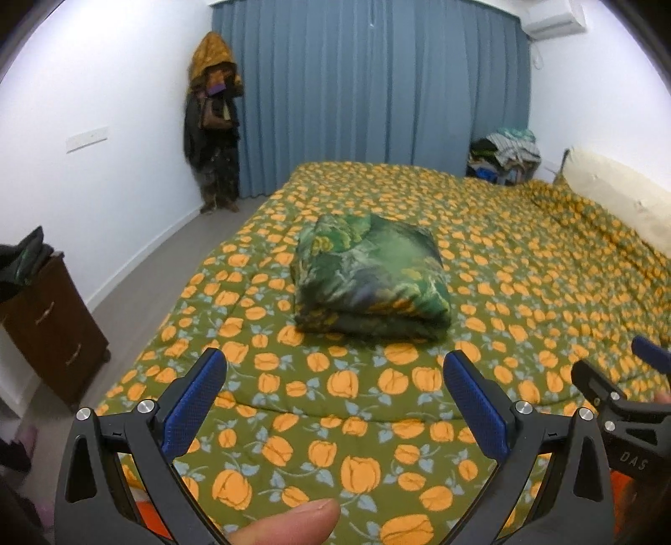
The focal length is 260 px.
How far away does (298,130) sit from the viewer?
217.8cm

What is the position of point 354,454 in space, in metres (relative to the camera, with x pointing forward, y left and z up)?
(0.240, -0.024, -0.197)

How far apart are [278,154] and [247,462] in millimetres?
2584

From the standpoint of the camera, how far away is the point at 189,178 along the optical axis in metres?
2.036

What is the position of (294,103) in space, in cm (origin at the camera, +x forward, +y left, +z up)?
(201.9, 35.1, 162.4)

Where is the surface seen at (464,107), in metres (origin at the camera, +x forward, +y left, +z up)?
(1.796, -1.234, 1.584)

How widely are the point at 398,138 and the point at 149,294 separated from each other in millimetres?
2383

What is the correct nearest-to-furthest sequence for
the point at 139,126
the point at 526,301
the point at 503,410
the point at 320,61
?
the point at 503,410, the point at 526,301, the point at 139,126, the point at 320,61

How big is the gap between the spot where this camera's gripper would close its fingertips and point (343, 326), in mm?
254

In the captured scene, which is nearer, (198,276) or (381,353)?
(381,353)

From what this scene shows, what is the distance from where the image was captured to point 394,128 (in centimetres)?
208.6

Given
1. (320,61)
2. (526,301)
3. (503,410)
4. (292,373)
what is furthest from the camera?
(320,61)

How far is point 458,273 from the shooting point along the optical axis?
1.857ft

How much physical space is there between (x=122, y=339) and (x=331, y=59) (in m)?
2.623

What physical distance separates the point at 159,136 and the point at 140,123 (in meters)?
0.257

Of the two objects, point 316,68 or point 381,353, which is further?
point 316,68

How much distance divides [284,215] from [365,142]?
1.742 metres

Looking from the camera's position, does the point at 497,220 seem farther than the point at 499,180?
No

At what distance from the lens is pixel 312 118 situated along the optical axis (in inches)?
82.28

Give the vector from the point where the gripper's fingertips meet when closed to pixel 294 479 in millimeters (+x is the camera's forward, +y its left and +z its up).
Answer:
(85, 41, -183)

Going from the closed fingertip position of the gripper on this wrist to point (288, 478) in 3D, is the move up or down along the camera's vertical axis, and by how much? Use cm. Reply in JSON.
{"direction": "down", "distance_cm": 18.3}

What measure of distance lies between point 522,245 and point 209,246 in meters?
1.894

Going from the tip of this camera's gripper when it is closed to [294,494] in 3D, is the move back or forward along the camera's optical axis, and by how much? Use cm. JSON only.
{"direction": "forward", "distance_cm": 6.8}

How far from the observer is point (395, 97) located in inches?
74.84

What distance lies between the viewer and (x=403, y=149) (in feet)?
7.184

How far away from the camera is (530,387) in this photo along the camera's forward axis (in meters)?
0.278

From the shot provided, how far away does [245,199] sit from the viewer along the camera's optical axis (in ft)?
8.508
